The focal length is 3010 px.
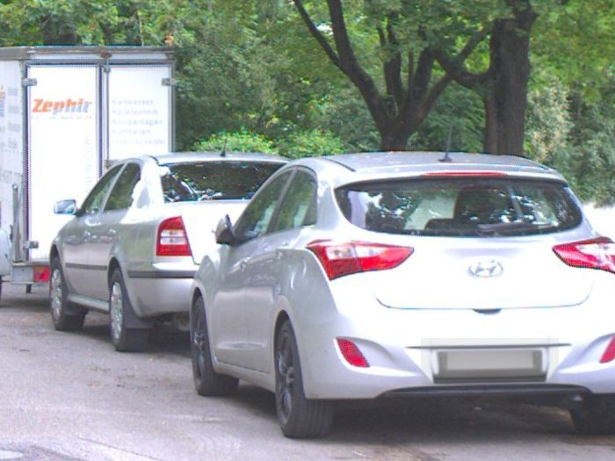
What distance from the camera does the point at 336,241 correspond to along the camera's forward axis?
15.4 m

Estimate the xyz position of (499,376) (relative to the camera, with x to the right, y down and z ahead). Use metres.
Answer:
(0.95, 0.72, 15.04)

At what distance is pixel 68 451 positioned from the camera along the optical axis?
1476cm

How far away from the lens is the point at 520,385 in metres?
15.0

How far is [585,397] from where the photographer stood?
15117 millimetres

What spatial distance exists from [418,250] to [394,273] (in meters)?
0.18

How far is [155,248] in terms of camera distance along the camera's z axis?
21682 mm

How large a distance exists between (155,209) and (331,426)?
21.5ft

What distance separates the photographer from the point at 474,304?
15022 mm

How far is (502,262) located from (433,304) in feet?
1.30

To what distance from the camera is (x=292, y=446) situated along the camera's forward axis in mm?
15309

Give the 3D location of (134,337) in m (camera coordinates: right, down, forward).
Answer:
(-1.33, 0.82, 23.24)

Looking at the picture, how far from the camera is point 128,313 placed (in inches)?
893

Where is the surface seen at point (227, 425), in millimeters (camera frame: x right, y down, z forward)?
(-439, 1057, 16412)

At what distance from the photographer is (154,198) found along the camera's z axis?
73.2 feet
